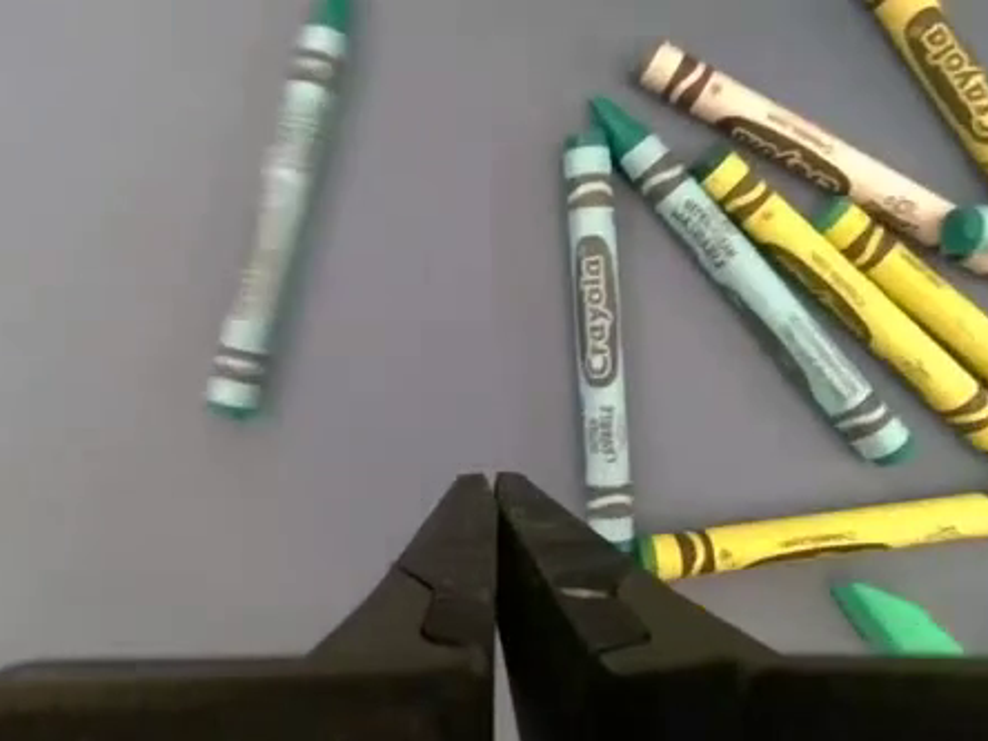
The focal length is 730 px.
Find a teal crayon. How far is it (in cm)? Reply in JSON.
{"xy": [739, 270], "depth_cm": 13.9}
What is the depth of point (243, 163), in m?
0.150
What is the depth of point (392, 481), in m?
0.150
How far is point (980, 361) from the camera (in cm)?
13.8
